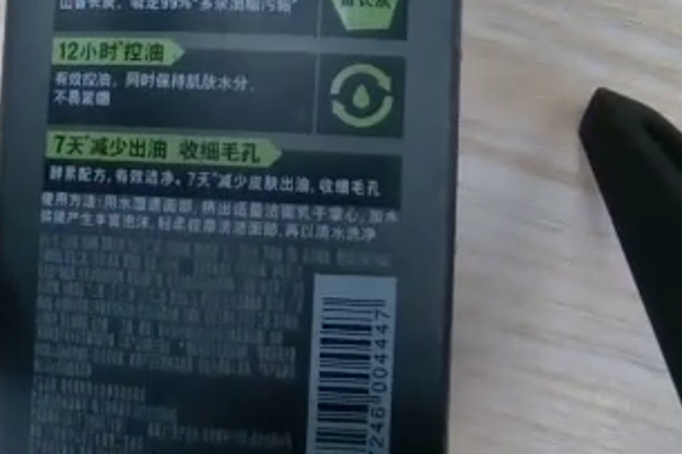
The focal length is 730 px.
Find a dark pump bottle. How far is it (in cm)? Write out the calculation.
Location: (220, 300)
Endpoints: (0, 133), (454, 148)
Span in pixels = sqrt((454 - 0)^2 + (148 - 133)^2) = 454 px
Real span ≈ 6.2 cm
Depth = focal length * real span / span in pixels = 730 * 6.2 / 454 = 10.0 cm
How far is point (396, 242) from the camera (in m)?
0.094
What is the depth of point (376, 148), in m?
0.094
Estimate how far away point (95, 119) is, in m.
0.099
